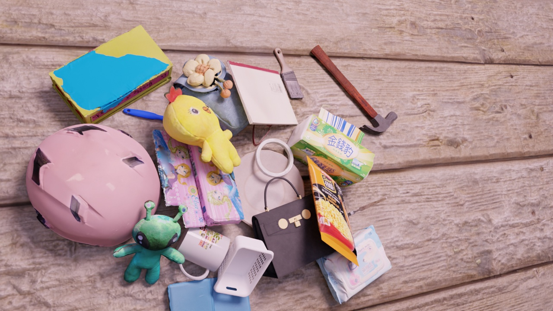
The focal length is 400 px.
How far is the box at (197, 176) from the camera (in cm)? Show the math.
Edges: (165, 132), (186, 228)
Actual size across the line of sight ~ 20.6 cm
Size in pixels = sqrt((186 - 165)**2 + (228 - 132)**2) = 98 px
Depth = focal length * actual size / size in pixels = 400 * 20.6 / 98 = 84.1 cm
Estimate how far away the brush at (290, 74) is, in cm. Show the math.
Edges: (276, 48), (298, 99)
Actual size across the line of sight ~ 14.6 cm
Size in pixels = sqrt((298 - 276)**2 + (99 - 48)**2) = 56 px
Depth = focal length * actual size / size in pixels = 400 * 14.6 / 56 = 104.3 cm
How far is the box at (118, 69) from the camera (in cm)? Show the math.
Edges: (65, 102), (160, 48)
Actual size across the line of sight ~ 23.3 cm
Size in pixels = sqrt((160 - 65)**2 + (102 - 48)**2) = 109 px
Depth = focal length * actual size / size in pixels = 400 * 23.3 / 109 = 85.5 cm
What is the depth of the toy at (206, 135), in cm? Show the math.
Edges: (167, 105), (240, 161)
Actual size across the line of sight ~ 19.1 cm
Size in pixels = sqrt((240 - 167)**2 + (161 - 105)**2) = 92 px
Depth = focal length * actual size / size in pixels = 400 * 19.1 / 92 = 83.0 cm
